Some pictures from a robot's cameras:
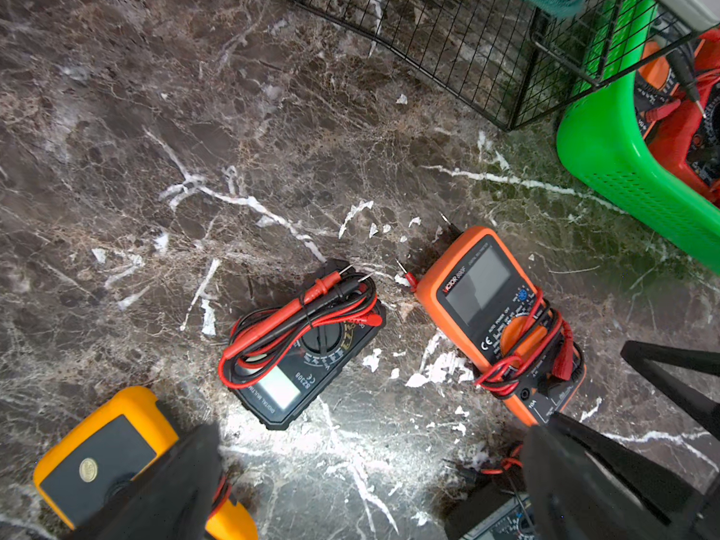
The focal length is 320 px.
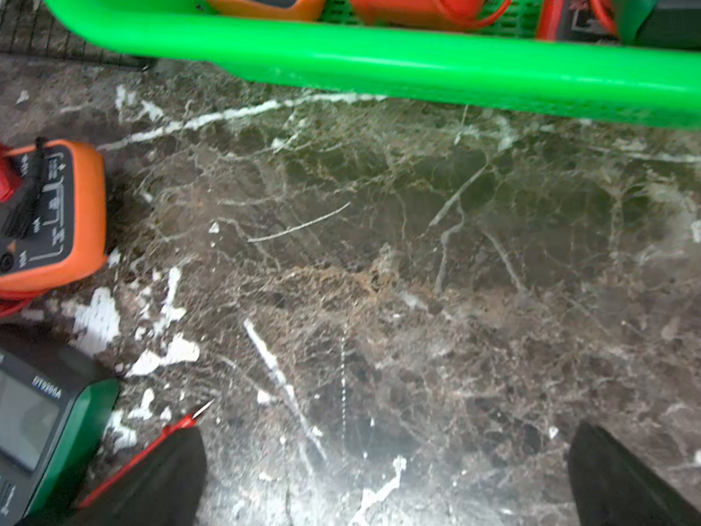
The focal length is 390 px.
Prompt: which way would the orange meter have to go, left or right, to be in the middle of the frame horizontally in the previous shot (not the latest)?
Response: left

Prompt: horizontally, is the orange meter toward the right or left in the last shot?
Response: left

